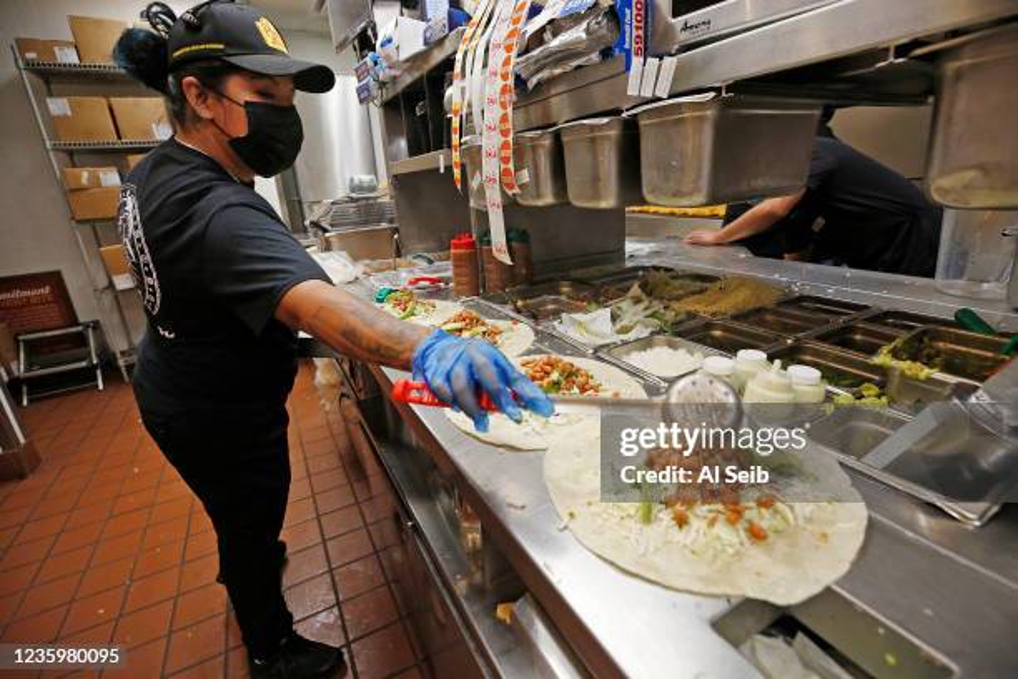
less depth (the metal food pan at <865, 373> vs the point at <65, 308>): the metal food pan at <865, 373>
closest to lens, the cardboard box on shelf at <82, 118> or the blue latex glove: the blue latex glove
the flour tortilla at <727, 573> camera range: 49.6 centimeters
the black face mask camera distance: 89.2 centimeters
